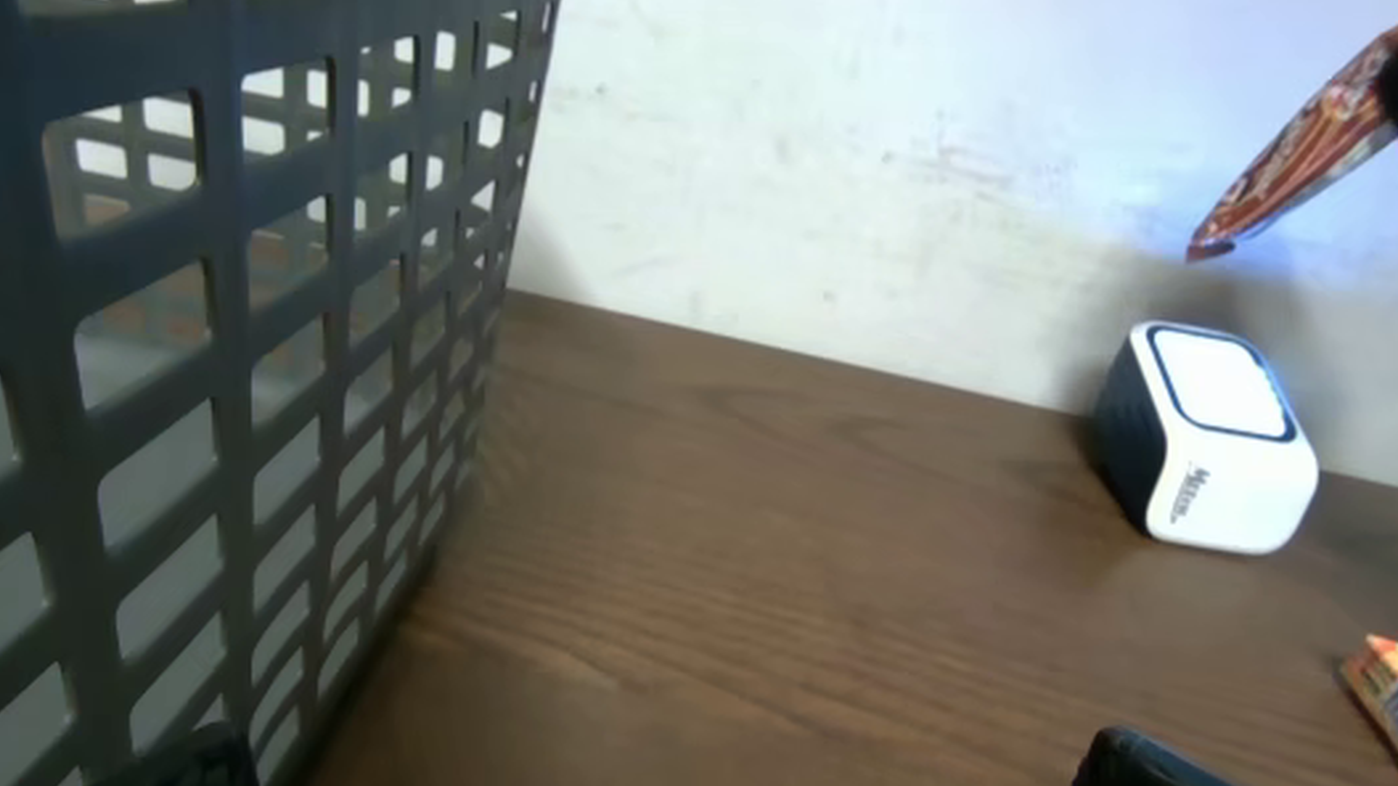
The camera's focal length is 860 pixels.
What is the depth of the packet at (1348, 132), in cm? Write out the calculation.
Actual size ≈ 3.9 cm
Opposite edges: (1317, 96), (1370, 158)
Apparent size = √((1370 − 1317)² + (158 − 96)²) = 82 px
Depth = focal length × actual size / apparent size = 860 × 3.9 / 82 = 40.9 cm
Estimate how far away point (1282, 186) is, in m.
0.432
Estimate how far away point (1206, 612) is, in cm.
43.1
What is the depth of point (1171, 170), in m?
0.517
